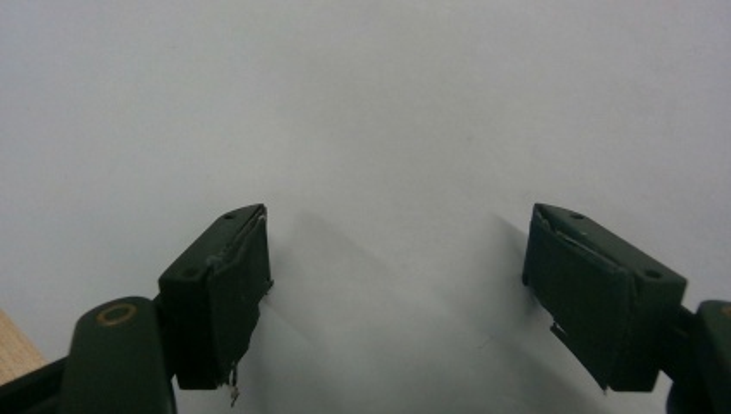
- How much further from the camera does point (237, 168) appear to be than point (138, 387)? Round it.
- 3 inches
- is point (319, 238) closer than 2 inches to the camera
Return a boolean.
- False
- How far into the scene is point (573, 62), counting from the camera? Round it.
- 5 inches
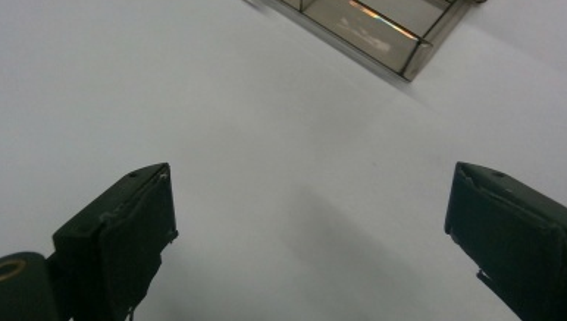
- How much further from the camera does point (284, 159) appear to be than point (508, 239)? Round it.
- 4 inches
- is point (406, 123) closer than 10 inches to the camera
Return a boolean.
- True
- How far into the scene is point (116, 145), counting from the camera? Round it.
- 7 inches
